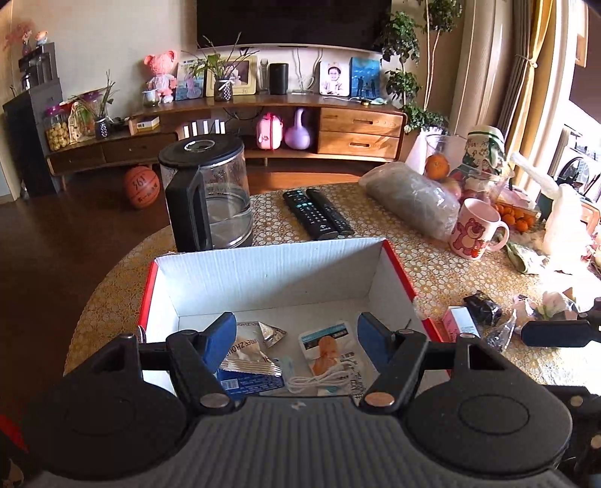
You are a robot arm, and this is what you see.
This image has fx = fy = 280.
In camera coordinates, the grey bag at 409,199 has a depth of 52 cm.
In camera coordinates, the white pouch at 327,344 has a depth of 33 cm.
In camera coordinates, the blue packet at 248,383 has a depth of 28 cm.
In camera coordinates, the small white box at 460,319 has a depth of 33 cm.
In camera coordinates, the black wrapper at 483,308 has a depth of 36 cm.
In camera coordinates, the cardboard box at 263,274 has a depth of 34 cm.
